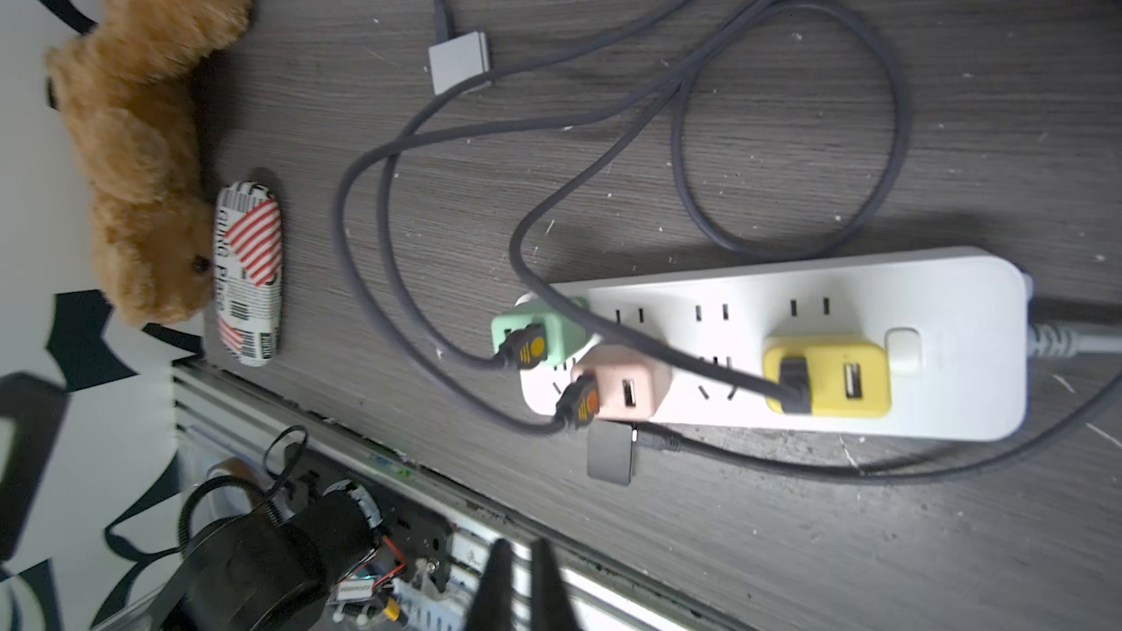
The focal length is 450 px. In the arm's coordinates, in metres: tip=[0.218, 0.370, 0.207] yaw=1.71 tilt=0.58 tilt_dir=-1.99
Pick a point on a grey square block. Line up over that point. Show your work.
Grey square block: at (459, 61)
Going straight down, the gripper lands at: (664, 384)
Offset right in the image ≈ -0.146 m
Offset up in the image ≈ 0.159 m
Image right, in the arm's axes = (cos(yaw), sin(yaw)) = (cos(1.71), sin(1.71)) = (-0.139, 0.990)
Image up, in the arm's axes = (-sin(yaw), cos(yaw)) = (-0.990, -0.139)
Move = offset right · image right + offset up · image up = -0.146 · (-0.139, 0.990) + 0.159 · (-0.990, -0.139) = (-0.137, -0.167) m
Target = tip + move = (0.218, 0.370) + (-0.137, -0.167) = (0.081, 0.203) m
Length of the move = √((-0.137)² + (-0.167)²) = 0.216 m
Lined up before the move (within 0.02 m)? 0.216 ≥ 0.02, so no
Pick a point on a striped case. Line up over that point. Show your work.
Striped case: at (250, 270)
Going straight down, the gripper lands at: (664, 384)
Offset right in the image ≈ -0.372 m
Offset up in the image ≈ 0.025 m
Image right, in the arm's axes = (cos(yaw), sin(yaw)) = (cos(1.71), sin(1.71)) = (-0.139, 0.990)
Image up, in the arm's axes = (-sin(yaw), cos(yaw)) = (-0.990, -0.139)
Move = offset right · image right + offset up · image up = -0.372 · (-0.139, 0.990) + 0.025 · (-0.990, -0.139) = (0.027, -0.372) m
Target = tip + move = (0.218, 0.370) + (0.027, -0.372) = (0.245, -0.002) m
Length of the move = √(0.027² + (-0.372)²) = 0.373 m
Lined up before the move (within 0.02 m)? 0.373 ≥ 0.02, so no
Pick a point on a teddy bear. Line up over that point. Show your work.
Teddy bear: at (142, 128)
Going straight down, the gripper lands at: (664, 384)
Offset right in the image ≈ -0.399 m
Offset up in the image ≈ 0.132 m
Image right, in the arm's axes = (cos(yaw), sin(yaw)) = (cos(1.71), sin(1.71)) = (-0.139, 0.990)
Image up, in the arm's axes = (-sin(yaw), cos(yaw)) = (-0.990, -0.139)
Move = offset right · image right + offset up · image up = -0.399 · (-0.139, 0.990) + 0.132 · (-0.990, -0.139) = (-0.075, -0.413) m
Target = tip + move = (0.218, 0.370) + (-0.075, -0.413) = (0.143, -0.043) m
Length of the move = √((-0.075)² + (-0.413)²) = 0.420 m
Lined up before the move (within 0.02 m)? 0.420 ≥ 0.02, so no
